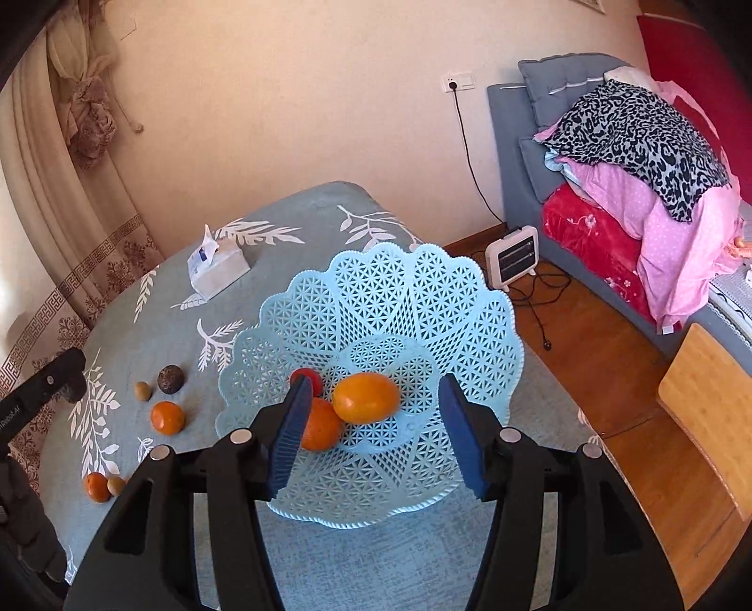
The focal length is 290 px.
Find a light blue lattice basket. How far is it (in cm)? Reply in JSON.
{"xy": [416, 317], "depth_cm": 24.0}
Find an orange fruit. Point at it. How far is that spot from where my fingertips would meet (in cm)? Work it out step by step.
Where the fingertips would meet: pixel (375, 388), depth: about 12.9 cm
Orange fruit: pixel (366, 397), depth: about 17.5 cm
Forward = object depth - fingertip depth = 17.5 - 12.9 = 4.6 cm
Right of the fingertips: about -0.5 cm
Down from the fingertips: about 1.9 cm
Straight-line distance = sqrt(forward^2 + right^2 + down^2) = sqrt(4.6^2 + (-0.5)^2 + 1.9^2) = 5.0 cm
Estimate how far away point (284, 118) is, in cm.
92.7
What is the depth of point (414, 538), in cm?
12.6
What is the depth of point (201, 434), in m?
0.227
